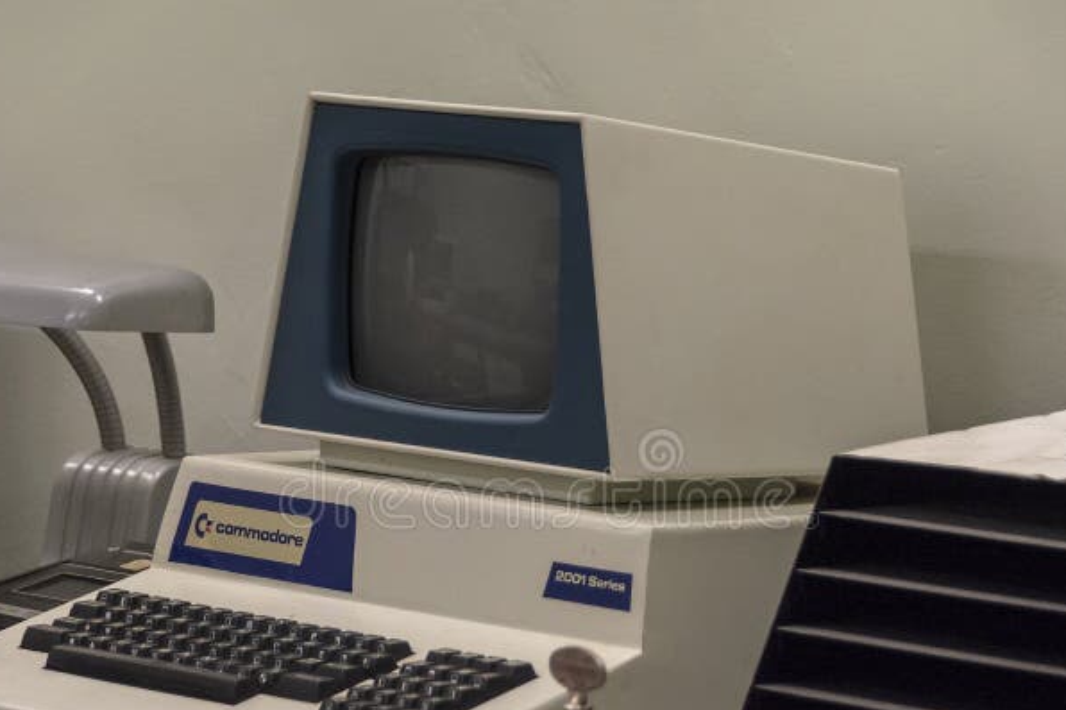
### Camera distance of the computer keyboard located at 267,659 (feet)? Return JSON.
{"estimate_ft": 5.4}

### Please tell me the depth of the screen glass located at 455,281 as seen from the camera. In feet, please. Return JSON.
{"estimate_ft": 5.7}

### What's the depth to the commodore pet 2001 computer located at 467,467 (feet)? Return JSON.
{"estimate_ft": 5.7}

